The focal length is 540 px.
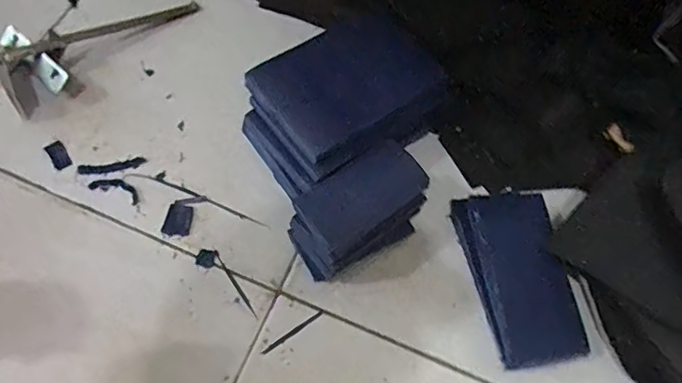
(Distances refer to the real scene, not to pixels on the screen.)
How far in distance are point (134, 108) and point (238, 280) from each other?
0.819ft

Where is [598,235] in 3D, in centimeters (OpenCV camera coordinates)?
(26.2, 4.4, 55.9)

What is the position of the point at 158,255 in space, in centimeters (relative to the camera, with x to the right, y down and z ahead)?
(-18.9, 6.6, 56.2)

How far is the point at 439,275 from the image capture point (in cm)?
58.2

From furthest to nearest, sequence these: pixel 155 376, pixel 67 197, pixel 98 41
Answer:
1. pixel 98 41
2. pixel 67 197
3. pixel 155 376

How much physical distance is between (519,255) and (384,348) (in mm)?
172

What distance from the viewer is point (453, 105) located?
65.7 centimetres

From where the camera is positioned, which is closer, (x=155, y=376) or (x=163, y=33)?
(x=155, y=376)

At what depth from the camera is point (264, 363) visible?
0.53 m

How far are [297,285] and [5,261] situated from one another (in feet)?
0.96

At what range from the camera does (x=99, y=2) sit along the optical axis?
29.17 inches

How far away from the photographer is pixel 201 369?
518mm

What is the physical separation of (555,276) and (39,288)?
0.52 m

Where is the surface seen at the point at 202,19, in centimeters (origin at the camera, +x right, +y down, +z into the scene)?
(-18.0, -22.3, 70.0)

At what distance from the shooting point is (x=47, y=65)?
597 millimetres

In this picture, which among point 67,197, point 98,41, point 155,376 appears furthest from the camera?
point 98,41

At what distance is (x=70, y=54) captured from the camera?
0.63 meters

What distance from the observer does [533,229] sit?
0.58 metres

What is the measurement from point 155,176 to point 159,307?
0.468ft

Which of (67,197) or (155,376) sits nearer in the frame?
(155,376)

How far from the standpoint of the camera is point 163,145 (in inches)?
24.09

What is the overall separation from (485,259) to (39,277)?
455mm
